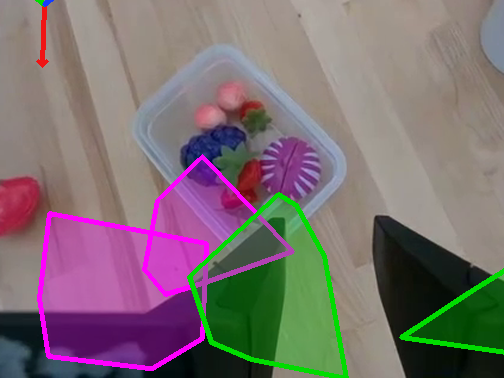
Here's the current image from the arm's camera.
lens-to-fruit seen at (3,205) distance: 345 mm.
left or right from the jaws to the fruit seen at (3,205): Left.
